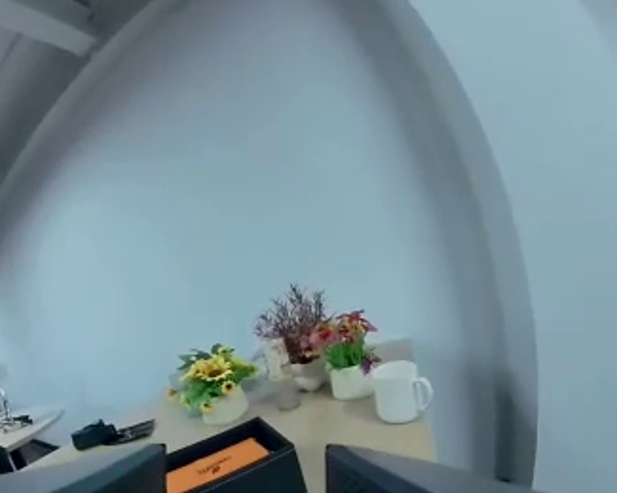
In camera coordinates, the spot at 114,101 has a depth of 135.6 cm.
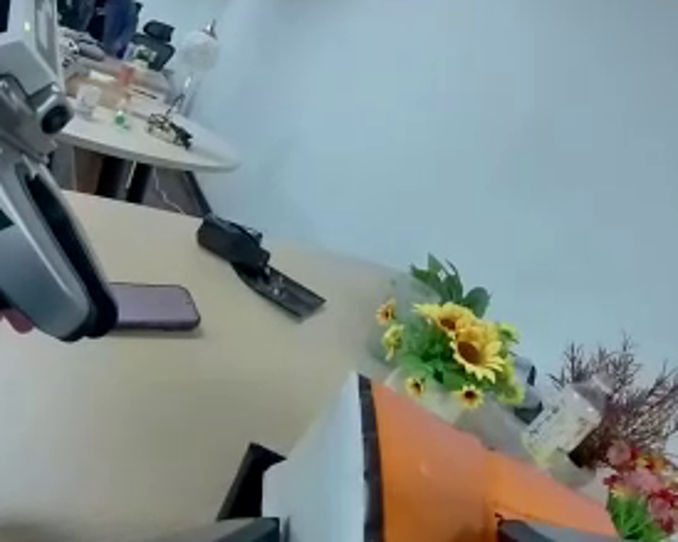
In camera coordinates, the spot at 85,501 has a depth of 21.6 cm.
